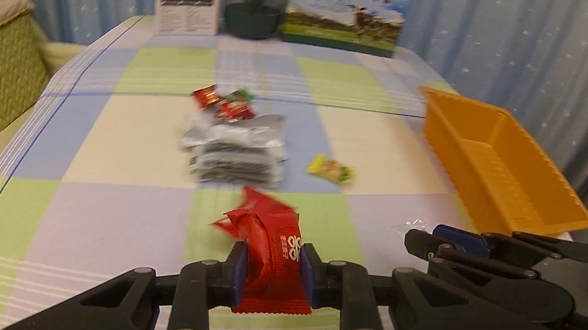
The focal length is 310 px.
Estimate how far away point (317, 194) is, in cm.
30.3
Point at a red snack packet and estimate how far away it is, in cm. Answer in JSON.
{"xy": [273, 284], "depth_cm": 13.7}
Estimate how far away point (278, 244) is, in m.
0.144
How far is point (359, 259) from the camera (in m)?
0.252
